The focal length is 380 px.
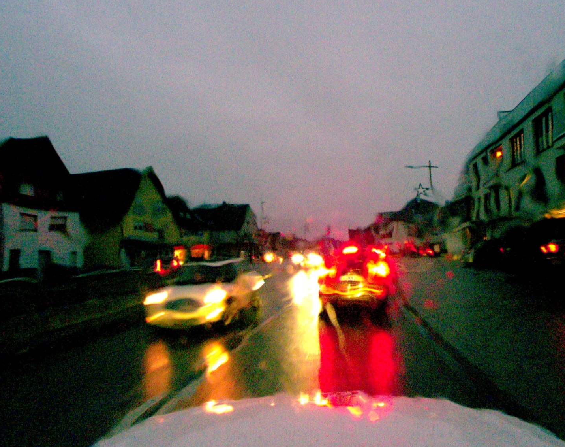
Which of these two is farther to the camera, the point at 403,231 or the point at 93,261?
the point at 403,231

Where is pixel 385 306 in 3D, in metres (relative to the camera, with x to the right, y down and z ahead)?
(2.55, 2.01, 9.03)

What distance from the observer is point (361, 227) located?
8935mm

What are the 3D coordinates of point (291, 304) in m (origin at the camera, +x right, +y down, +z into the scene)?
(0.33, 2.32, 10.88)

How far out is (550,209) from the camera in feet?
68.3

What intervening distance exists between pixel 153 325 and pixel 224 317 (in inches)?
67.3

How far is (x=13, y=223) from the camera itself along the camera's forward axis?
3313cm

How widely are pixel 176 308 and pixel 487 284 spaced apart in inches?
397

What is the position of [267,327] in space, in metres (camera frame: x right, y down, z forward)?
(-0.27, 2.13, 7.87)

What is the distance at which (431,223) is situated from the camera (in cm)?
3134

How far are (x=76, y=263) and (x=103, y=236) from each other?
212 inches

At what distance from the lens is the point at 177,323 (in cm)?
824

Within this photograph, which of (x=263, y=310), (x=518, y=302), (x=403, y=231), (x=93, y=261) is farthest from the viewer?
(x=403, y=231)

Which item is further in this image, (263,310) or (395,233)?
(395,233)

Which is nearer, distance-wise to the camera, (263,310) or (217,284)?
(217,284)

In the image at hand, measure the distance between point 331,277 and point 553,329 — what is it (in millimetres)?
4620

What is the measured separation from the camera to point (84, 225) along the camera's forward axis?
4489cm

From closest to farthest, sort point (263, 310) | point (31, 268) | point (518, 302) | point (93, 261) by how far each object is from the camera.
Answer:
point (518, 302) < point (263, 310) < point (31, 268) < point (93, 261)

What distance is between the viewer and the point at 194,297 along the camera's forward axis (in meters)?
8.37

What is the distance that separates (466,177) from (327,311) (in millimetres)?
37656

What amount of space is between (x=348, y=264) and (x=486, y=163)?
29776 millimetres

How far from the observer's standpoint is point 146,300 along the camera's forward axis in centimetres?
1151

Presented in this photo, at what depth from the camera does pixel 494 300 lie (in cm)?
938
